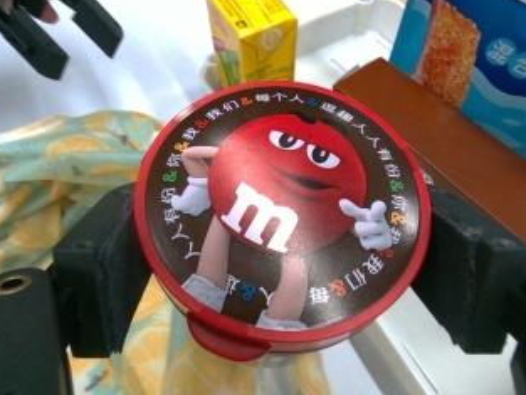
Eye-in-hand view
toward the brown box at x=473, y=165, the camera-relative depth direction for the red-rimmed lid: farther
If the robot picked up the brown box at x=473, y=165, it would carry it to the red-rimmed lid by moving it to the left in the frame.
